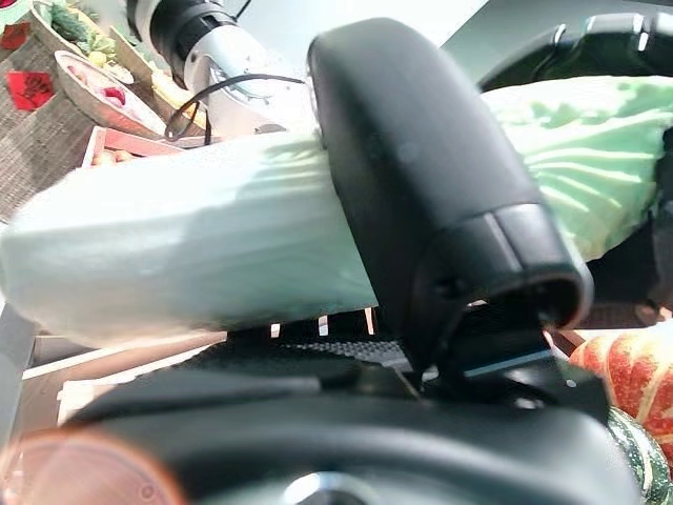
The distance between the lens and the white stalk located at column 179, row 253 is 85 mm.
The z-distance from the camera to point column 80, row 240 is 85 mm.
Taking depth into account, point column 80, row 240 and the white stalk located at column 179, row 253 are 27 mm apart.
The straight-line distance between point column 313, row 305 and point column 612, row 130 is 100 mm.
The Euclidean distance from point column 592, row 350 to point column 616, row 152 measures 519 mm.
